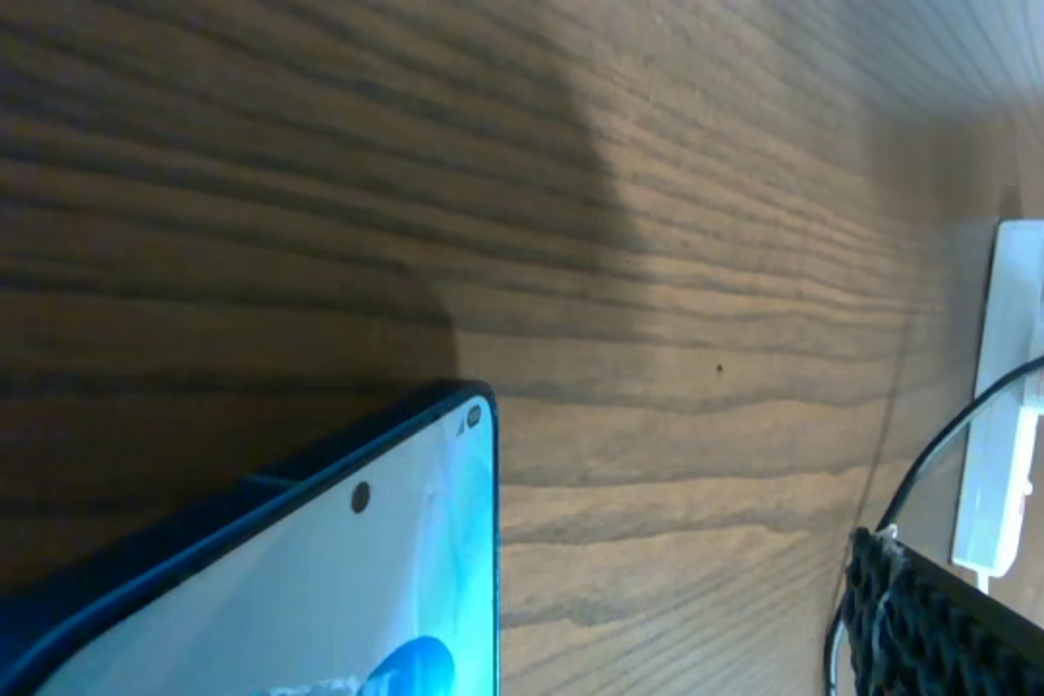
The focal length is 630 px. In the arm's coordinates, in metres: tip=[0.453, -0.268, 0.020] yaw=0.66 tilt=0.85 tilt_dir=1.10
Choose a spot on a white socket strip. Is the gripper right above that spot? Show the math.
White socket strip: pixel (1008, 387)
Going straight down, the gripper lands at: (482, 521)
Error right in the image: about 0.341 m
Error up in the image: about -0.018 m (measured parallel to the ground, though from here the point appears above the landing spot)
Image right, in the arm's axes = (cos(yaw), sin(yaw)) = (cos(0.66), sin(0.66)) = (0.790, 0.613)
Image up, in the arm's axes = (-sin(yaw), cos(yaw)) = (-0.613, 0.790)
Move = error right * image right + error up * image up = 0.341 * (0.790, 0.613) + (-0.018) * (-0.613, 0.790) = (0.280, 0.195) m
Goal = tip + move = (0.453, -0.268) + (0.280, 0.195) = (0.733, -0.073) m
Length of the move = sqrt(0.280^2 + 0.195^2) = 0.341 m
Lined up (within 0.02 m)? 0.341 >= 0.02, so no
